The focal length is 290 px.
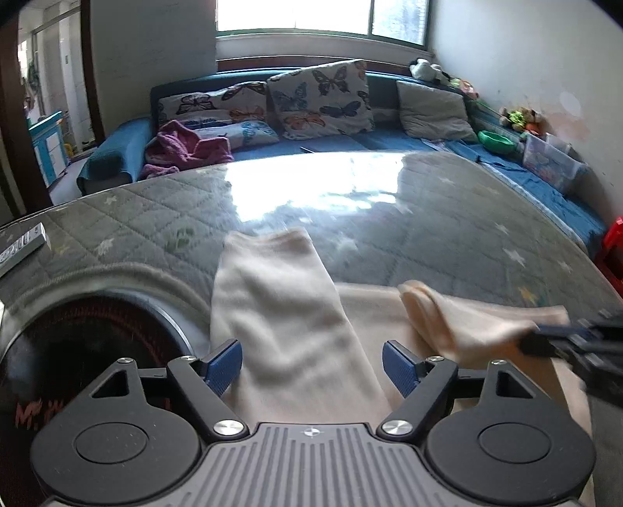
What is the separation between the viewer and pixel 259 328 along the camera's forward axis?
178mm

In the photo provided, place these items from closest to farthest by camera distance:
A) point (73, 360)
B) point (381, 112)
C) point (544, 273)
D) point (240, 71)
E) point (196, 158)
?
point (73, 360), point (544, 273), point (196, 158), point (240, 71), point (381, 112)

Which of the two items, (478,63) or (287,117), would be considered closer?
(287,117)

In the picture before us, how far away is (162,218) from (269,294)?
0.18 m

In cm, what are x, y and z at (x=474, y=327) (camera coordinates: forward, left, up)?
(16.3, -10.4, -3.3)

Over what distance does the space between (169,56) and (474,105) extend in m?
2.23

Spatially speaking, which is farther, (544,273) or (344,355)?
(544,273)

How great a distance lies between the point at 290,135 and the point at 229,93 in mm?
422

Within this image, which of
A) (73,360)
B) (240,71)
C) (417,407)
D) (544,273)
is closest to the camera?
(417,407)

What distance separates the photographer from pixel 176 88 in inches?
49.61

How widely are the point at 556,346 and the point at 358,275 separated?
162 mm

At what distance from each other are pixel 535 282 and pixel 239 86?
5.327 feet

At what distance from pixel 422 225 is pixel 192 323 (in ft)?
0.79

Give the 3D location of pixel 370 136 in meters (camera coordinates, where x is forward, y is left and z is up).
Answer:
(1.556, -0.345, 0.824)

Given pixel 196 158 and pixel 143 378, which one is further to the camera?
pixel 196 158

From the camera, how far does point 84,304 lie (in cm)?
19.6

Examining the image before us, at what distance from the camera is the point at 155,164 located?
104.9 centimetres

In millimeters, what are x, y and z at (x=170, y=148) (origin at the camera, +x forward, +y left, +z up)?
(1055, 609, 548)

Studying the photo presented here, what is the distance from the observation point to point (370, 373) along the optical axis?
161mm

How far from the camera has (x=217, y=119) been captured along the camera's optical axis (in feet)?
4.31

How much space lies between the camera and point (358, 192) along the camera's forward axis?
0.33m

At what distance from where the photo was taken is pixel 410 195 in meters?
0.34

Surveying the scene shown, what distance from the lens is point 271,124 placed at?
146.9 centimetres
